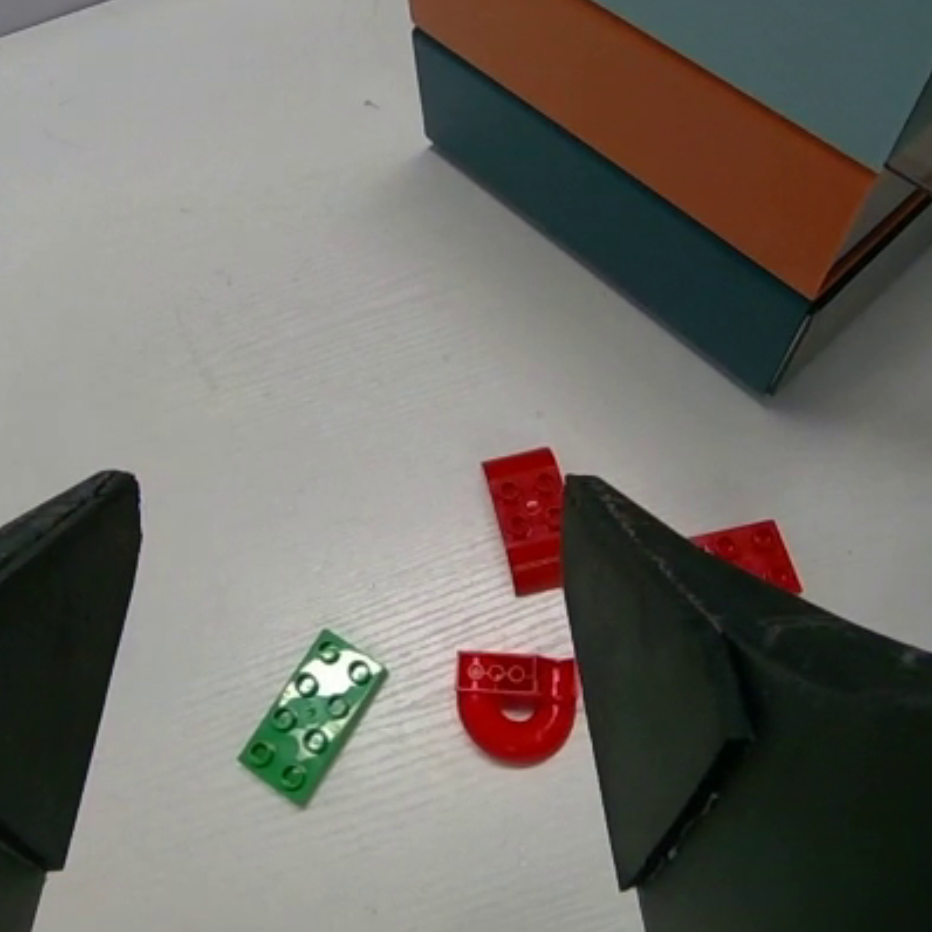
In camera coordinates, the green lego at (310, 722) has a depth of three hundred seventy-four millimetres.
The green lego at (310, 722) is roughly thirty-three millimetres across.
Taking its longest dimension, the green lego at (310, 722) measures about sixty-two millimetres.
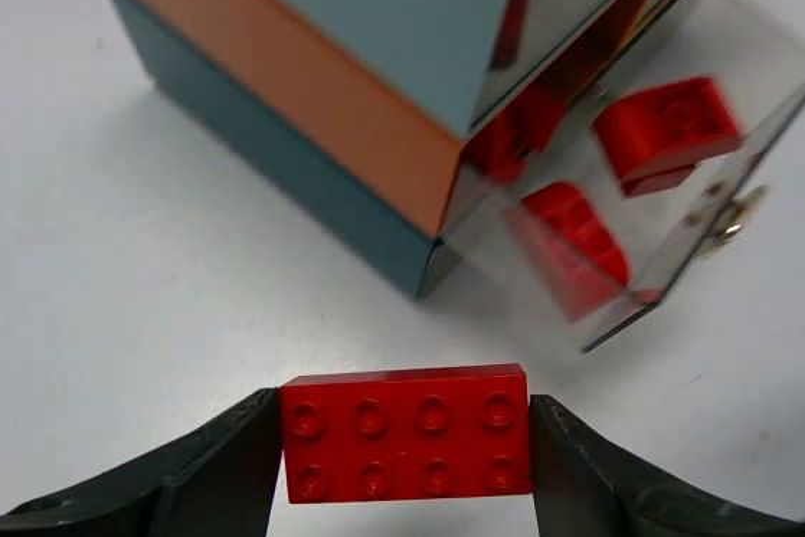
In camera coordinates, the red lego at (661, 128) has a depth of two hundred forty-four millimetres.
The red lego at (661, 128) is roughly thirty-eight millimetres across.
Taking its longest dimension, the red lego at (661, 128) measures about fifty-four millimetres.
